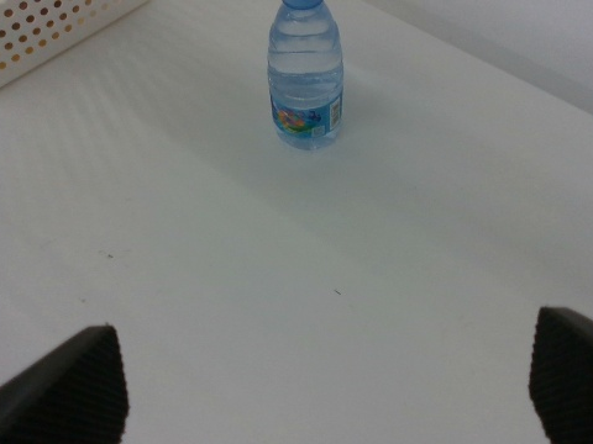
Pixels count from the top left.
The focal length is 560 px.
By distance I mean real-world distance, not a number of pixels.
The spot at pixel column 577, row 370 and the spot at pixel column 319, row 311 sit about 359 millimeters from each other.
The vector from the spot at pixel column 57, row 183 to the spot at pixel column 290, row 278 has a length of 241 millimeters.
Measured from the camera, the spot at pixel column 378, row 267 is 476 millimeters away.
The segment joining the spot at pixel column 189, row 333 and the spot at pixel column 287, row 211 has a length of 139 millimeters.
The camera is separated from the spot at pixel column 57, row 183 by 526 millimeters.
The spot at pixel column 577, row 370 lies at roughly 100 millimeters from the camera.
